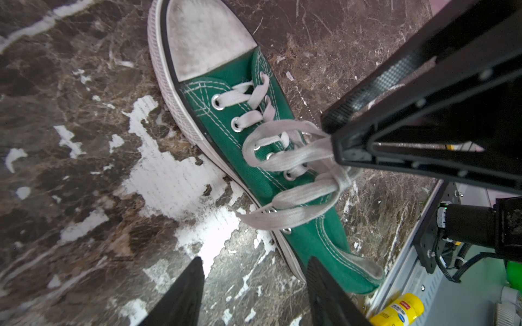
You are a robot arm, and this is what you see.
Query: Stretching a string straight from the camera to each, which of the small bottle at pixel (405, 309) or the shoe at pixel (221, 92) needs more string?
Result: the small bottle
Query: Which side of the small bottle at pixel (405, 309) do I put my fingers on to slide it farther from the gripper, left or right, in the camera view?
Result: left
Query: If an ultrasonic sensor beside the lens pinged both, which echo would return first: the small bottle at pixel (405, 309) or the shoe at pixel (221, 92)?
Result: the shoe
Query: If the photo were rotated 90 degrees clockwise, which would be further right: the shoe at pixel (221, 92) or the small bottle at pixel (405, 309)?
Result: the shoe
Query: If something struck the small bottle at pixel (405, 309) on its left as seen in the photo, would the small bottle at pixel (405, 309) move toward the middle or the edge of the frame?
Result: the edge
